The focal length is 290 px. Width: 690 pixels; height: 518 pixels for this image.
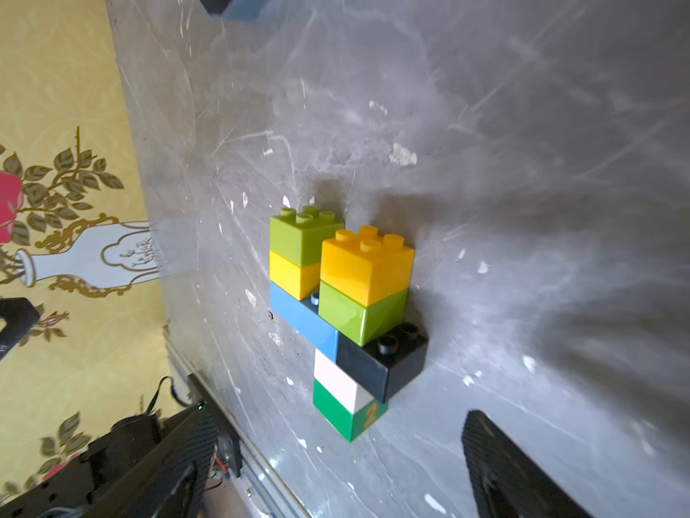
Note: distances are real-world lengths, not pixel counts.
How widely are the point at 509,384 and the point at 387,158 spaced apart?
0.358ft

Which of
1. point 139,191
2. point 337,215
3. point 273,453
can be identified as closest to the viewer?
point 337,215

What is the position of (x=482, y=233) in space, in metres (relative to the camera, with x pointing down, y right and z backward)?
(-0.010, 0.056, -0.120)

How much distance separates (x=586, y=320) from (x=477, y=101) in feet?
0.271

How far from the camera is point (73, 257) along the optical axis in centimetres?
54.2

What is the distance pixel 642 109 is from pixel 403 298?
0.101 metres

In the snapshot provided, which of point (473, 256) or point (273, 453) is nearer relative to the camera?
point (473, 256)

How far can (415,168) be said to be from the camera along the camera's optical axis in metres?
0.136

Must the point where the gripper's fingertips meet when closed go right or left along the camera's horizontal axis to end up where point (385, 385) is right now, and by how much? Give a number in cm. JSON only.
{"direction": "right", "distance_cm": 2.1}

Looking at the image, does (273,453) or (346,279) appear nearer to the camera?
(346,279)

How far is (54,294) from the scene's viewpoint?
0.535m

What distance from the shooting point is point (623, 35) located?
0.084 metres

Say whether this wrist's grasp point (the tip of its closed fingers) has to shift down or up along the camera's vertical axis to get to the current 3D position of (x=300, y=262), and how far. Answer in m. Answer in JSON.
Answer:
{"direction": "up", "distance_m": 0.049}

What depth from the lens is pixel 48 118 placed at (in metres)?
0.485

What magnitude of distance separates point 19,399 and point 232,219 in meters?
0.640

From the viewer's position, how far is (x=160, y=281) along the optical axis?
642mm

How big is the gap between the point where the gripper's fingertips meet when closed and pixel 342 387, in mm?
55

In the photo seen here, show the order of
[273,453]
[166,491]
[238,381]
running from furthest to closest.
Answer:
[238,381], [273,453], [166,491]

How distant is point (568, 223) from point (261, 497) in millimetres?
461

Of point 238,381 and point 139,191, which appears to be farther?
point 139,191

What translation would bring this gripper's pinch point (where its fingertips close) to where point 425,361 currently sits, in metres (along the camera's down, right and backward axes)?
(-0.001, 0.045, -0.057)

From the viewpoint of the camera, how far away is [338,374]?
148mm

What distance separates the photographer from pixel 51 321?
1.772ft

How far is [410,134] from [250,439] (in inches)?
15.86

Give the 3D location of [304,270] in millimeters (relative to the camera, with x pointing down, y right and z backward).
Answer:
(6, -22, -157)

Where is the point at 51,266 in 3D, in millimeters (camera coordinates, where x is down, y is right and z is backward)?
(13, -558, -524)

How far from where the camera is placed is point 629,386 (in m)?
0.097
